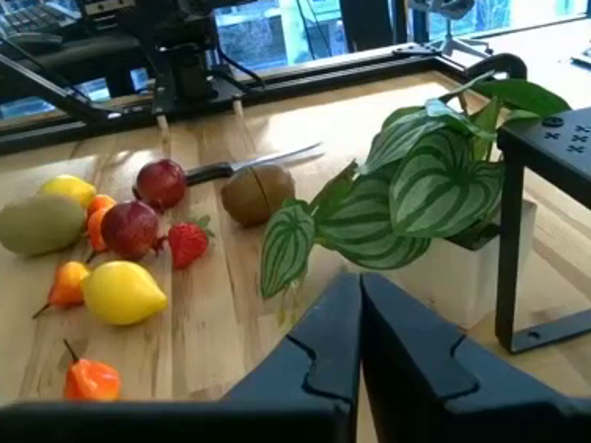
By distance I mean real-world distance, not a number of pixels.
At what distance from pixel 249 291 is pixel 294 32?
3563mm

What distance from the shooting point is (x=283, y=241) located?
0.989ft

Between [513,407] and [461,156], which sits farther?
[461,156]

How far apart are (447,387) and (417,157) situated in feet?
0.661

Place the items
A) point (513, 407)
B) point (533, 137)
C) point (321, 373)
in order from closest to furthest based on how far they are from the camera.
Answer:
point (513, 407) < point (321, 373) < point (533, 137)

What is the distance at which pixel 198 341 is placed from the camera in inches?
13.47

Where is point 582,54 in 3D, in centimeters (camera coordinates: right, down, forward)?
(192.1, -112.0, 327.3)

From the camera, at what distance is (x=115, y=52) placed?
976 millimetres

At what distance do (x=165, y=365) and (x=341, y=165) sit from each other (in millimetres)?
288

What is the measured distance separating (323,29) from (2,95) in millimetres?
3122

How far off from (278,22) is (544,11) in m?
1.989

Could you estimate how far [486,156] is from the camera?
0.251 m

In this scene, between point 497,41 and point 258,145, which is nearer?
point 258,145

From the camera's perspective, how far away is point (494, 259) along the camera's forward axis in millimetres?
301

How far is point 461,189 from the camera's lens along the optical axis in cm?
24.5

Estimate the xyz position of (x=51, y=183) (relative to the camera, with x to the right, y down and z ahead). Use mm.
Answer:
(-233, -37, 495)

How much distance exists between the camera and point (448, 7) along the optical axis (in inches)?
123.85

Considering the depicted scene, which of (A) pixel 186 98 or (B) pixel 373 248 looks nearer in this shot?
(B) pixel 373 248

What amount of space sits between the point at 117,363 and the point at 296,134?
0.370 m

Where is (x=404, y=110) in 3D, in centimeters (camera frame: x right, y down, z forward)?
(7.0, -7.1, 32.1)

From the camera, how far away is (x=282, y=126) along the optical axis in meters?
0.652

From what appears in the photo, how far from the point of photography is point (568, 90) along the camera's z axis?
2.885m

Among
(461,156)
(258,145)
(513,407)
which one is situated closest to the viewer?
(513,407)
